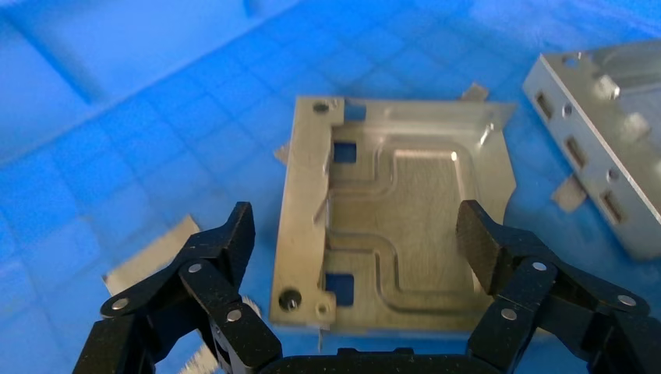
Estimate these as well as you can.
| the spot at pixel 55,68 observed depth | 18.7 cm |
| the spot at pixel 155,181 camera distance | 18.9 cm |
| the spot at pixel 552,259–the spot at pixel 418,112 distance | 10.2 cm |
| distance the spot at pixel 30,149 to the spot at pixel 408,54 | 24.5 cm |
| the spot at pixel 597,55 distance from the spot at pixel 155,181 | 25.7 cm |
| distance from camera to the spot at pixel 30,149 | 20.1 cm |
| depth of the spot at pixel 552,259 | 11.2 cm |
